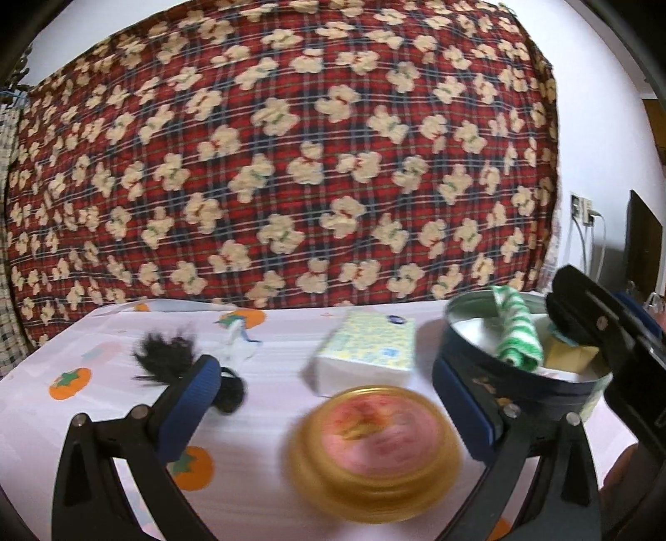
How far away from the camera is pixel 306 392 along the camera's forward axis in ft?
0.85

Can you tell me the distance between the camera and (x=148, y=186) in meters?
0.37

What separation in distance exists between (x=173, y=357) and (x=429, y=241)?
0.46 meters

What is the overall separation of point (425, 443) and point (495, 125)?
595 mm

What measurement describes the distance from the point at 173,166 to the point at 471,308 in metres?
0.57

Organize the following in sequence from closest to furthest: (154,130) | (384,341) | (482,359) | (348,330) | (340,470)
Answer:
1. (340,470)
2. (482,359)
3. (384,341)
4. (348,330)
5. (154,130)

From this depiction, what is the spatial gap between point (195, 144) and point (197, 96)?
103 mm

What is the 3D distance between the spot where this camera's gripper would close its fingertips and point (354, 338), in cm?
13.5

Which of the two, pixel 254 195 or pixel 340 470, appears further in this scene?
pixel 254 195

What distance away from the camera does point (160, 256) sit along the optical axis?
0.42 metres

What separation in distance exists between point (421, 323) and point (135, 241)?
1.863ft

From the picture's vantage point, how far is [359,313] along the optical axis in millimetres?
330

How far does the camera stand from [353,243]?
1.472ft

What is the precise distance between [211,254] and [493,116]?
0.65 meters

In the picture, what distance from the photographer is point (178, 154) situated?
1.169 ft

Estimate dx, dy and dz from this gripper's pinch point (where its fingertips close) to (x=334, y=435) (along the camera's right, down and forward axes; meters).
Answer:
(0.006, 0.062, 0.012)

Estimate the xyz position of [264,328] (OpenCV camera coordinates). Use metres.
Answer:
(-0.102, 0.073, 0.412)

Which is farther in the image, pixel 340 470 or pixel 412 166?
pixel 412 166

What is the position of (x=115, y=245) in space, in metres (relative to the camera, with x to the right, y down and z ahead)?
(-0.446, -0.083, 0.398)

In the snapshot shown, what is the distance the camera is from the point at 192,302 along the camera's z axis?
0.47 m

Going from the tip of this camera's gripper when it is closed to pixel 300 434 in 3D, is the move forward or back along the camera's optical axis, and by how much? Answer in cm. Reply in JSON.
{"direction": "forward", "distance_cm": 1.9}

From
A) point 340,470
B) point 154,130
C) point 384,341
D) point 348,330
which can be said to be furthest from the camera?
point 154,130

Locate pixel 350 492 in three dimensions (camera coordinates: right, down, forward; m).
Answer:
(0.014, 0.114, 0.105)

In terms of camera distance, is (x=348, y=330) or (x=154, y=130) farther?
(x=154, y=130)

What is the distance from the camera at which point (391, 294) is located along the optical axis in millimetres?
507

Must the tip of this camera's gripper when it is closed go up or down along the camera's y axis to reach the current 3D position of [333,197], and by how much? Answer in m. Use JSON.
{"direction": "up", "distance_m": 0.184}

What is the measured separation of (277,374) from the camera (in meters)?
0.29
